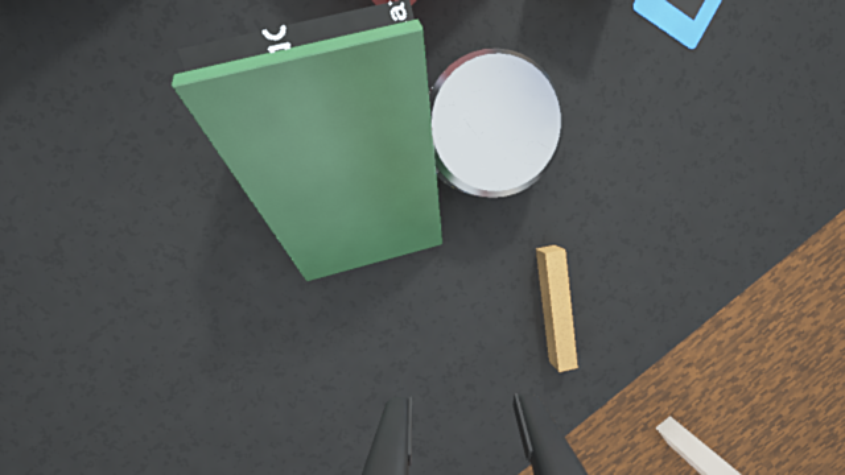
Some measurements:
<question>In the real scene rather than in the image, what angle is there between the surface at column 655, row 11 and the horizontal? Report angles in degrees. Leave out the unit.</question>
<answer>0</answer>
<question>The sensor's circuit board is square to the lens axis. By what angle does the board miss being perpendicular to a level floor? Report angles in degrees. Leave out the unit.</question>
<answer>78</answer>
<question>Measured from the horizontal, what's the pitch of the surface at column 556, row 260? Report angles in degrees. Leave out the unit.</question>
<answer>0</answer>
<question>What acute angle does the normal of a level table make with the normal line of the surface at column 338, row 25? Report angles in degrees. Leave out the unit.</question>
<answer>0</answer>
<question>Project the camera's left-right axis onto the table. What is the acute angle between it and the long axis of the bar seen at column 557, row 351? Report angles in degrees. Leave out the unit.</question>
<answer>80</answer>
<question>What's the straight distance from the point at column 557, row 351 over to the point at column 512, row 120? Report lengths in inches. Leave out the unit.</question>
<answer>6.4</answer>
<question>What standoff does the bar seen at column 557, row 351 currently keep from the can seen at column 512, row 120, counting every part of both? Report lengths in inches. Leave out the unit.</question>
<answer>1.9</answer>
